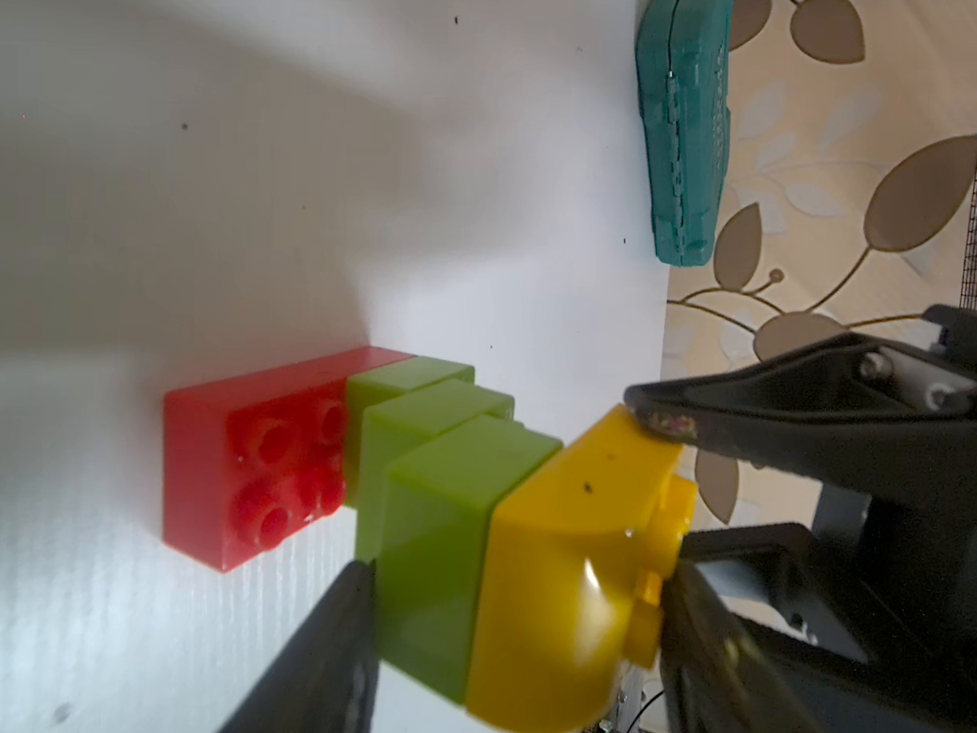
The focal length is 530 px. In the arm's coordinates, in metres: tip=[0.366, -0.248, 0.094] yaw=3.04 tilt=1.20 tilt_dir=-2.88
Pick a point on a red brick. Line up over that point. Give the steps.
Red brick: at (257, 458)
Spot straight below the gripper: (521, 589)
Error right in the picture ~ -0.009 m
Error up in the picture ~ 0.017 m
Picture right, in the arm's axes = (cos(yaw), sin(yaw)) = (cos(3.04), sin(3.04)) = (-0.995, 0.101)
Picture up, in the arm's axes = (-sin(yaw), cos(yaw)) = (-0.101, -0.995)
Move = error right * picture right + error up * picture up = -0.009 * (-0.995, 0.101) + 0.017 * (-0.101, -0.995) = (0.007, -0.018) m
New position = tip + move = (0.366, -0.248) + (0.007, -0.018) = (0.373, -0.266) m
Distance to move = sqrt(0.007**2 + (-0.018)**2) = 0.019 m
Lined up before moving (within 0.02 m)? 0.019 < 0.02, so yes
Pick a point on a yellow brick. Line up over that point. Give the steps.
Yellow brick: at (570, 572)
Spot straight below the gripper: (521, 589)
Error right in the picture ~ -0.015 m (measured parallel to the ground, though from here the point appears right of the landing spot)
Error up in the picture ~ 0.015 m
Picture right, in the arm's axes = (cos(yaw), sin(yaw)) = (cos(3.04), sin(3.04)) = (-0.995, 0.101)
Picture up, in the arm's axes = (-sin(yaw), cos(yaw)) = (-0.101, -0.995)
Move = error right * picture right + error up * picture up = -0.015 * (-0.995, 0.101) + 0.015 * (-0.101, -0.995) = (0.013, -0.016) m
New position = tip + move = (0.366, -0.248) + (0.013, -0.016) = (0.379, -0.264) m
Distance to move = sqrt(0.013**2 + (-0.016)**2) = 0.021 m
Lined up before moving (within 0.02 m)? 0.021 >= 0.02, so no
